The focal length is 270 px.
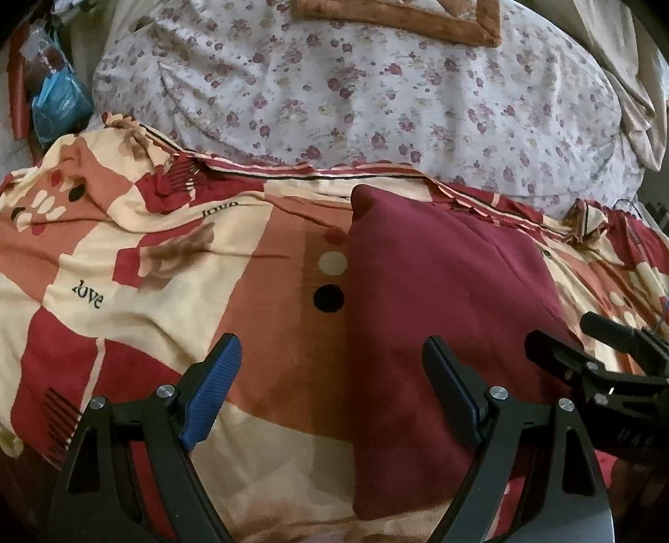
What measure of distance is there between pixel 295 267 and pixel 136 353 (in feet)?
0.575

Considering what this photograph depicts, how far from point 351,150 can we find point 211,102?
0.280 m

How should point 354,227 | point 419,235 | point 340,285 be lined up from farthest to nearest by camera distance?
point 340,285
point 354,227
point 419,235

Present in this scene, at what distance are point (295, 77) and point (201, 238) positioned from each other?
1.103 feet

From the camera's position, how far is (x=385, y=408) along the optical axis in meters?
0.128

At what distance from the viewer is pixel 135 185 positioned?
29.5 cm

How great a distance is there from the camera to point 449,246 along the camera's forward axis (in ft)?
0.640

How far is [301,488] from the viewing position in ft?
0.423

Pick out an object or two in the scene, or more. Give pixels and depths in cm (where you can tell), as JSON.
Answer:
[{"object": "floral quilt", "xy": [356, 98], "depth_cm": 37.6}, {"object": "blue bag", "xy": [56, 102]}, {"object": "dark red garment", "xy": [438, 317], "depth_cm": 15.9}, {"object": "bedspread", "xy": [120, 291], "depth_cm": 22.9}]

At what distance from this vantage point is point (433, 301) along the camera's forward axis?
16.5 centimetres

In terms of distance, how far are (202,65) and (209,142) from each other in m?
0.189

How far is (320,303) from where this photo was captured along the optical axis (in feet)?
0.761

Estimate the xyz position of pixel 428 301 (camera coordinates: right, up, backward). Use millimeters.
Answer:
(62, -20, -165)

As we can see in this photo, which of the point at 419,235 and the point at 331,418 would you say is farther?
the point at 419,235

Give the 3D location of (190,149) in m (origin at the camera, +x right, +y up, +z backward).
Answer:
(-0.267, 0.228, -0.404)

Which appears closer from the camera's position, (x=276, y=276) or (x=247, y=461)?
(x=247, y=461)

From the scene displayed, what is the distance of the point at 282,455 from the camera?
0.471 feet

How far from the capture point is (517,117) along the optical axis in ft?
1.242
